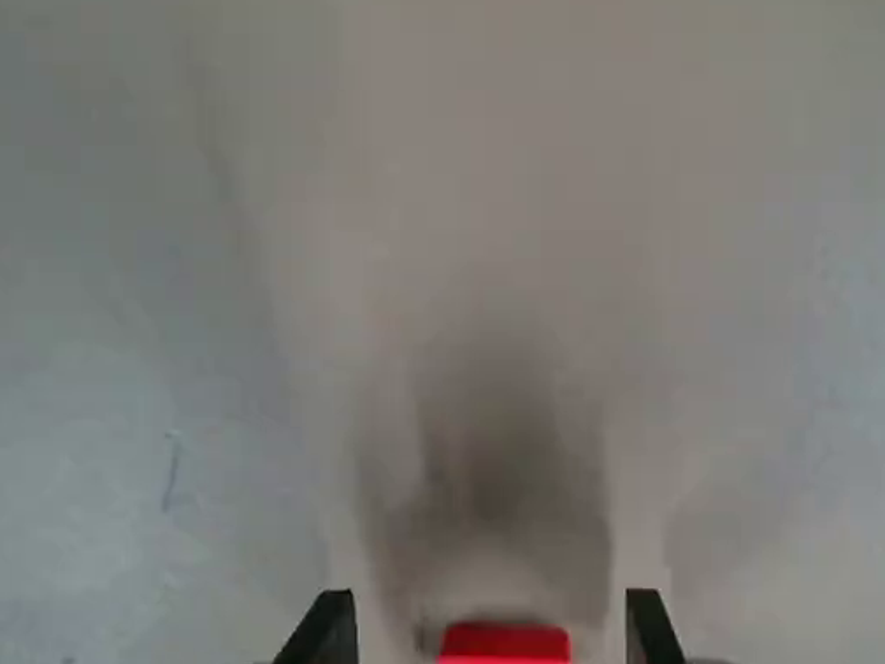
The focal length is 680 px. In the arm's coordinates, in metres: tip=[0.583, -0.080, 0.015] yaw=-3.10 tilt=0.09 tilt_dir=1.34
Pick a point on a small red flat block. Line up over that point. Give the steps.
Small red flat block: at (504, 661)
Going straight down, the gripper lands at: (499, 585)
Error right in the picture ~ 0.002 m
Error up in the picture ~ -0.014 m
Picture right, in the arm's axes = (cos(yaw), sin(yaw)) = (cos(-3.10), sin(-3.10)) = (-0.999, -0.042)
Picture up, in the arm's axes = (-sin(yaw), cos(yaw)) = (0.042, -0.999)
Move = error right * picture right + error up * picture up = 0.002 * (-0.999, -0.042) + (-0.014) * (0.042, -0.999) = (-0.003, 0.014) m
New position = tip + move = (0.583, -0.080) + (-0.003, 0.014) = (0.580, -0.066) m
Distance to move = sqrt((-0.003)**2 + 0.014**2) = 0.014 m
Lined up already (within 0.02 m)? 0.014 < 0.02, so yes
